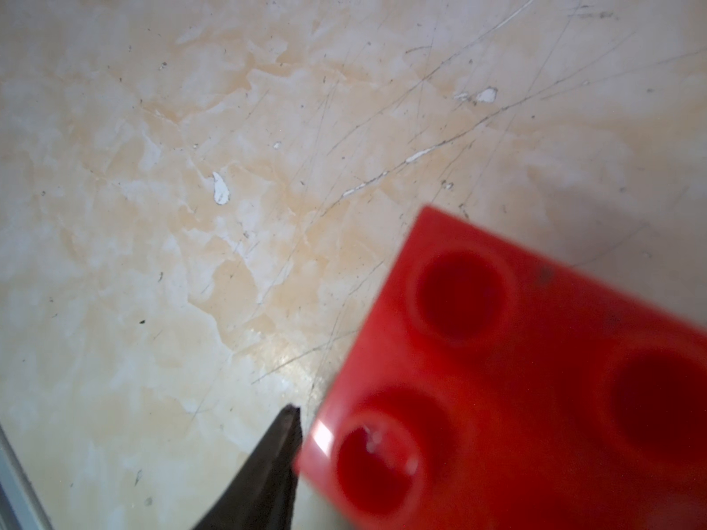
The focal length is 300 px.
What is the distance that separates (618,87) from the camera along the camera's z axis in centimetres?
10.1

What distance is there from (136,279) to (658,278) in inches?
8.13

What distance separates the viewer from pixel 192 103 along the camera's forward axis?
0.153 metres

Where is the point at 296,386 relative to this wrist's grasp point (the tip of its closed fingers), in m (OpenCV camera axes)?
(-0.024, -0.006, 0.019)

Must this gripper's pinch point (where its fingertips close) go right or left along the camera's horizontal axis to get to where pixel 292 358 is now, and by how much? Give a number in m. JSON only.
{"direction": "left", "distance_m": 0.026}

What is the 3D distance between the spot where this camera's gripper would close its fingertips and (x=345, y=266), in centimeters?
5.4

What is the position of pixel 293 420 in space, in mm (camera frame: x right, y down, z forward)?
(-17, 42, 87)

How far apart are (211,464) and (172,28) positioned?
0.682ft

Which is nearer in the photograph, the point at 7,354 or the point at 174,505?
the point at 174,505

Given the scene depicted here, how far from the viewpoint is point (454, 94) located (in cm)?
11.6

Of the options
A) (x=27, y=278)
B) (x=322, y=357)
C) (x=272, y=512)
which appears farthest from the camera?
(x=27, y=278)

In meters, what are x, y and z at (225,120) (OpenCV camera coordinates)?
(-0.062, -0.066, 0.145)

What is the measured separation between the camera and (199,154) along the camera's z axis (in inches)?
5.77

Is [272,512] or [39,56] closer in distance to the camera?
[272,512]

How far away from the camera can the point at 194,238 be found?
0.139 meters

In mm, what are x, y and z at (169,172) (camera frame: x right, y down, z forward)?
(-92, -44, 150)

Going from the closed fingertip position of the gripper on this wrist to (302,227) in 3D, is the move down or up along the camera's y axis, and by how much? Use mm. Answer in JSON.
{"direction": "up", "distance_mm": 64}

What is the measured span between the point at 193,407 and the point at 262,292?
0.053 metres

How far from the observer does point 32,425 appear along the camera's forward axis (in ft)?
0.487

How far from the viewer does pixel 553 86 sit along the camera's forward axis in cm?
10.7

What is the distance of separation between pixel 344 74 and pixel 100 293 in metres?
0.154

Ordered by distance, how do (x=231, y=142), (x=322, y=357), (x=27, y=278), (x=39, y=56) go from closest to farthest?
(x=322, y=357) → (x=231, y=142) → (x=27, y=278) → (x=39, y=56)

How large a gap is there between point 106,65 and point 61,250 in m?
0.104

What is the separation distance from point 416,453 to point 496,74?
0.409 ft

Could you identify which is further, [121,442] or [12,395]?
[12,395]

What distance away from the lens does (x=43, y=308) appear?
0.522 ft

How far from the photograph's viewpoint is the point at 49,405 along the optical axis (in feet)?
0.485
